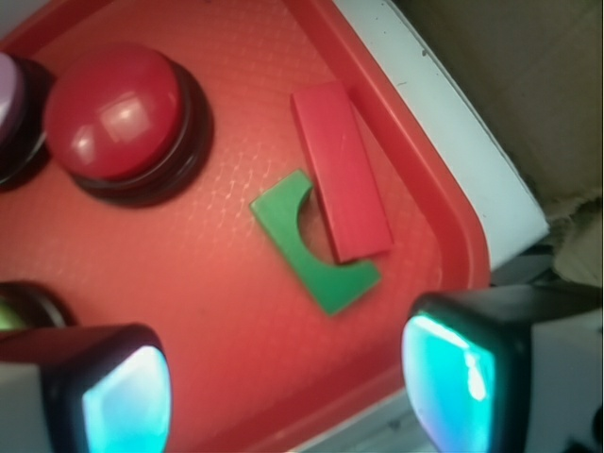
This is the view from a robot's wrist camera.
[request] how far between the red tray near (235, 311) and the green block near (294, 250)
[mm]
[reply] around 53 mm
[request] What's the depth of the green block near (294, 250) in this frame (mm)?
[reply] around 135 mm
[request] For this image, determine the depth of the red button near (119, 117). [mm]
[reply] around 138 mm
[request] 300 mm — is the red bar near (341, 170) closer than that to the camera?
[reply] yep
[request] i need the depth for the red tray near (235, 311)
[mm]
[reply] around 163 mm
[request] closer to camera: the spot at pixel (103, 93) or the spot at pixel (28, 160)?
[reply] the spot at pixel (103, 93)
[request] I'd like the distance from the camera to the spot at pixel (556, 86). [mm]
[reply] around 138 mm
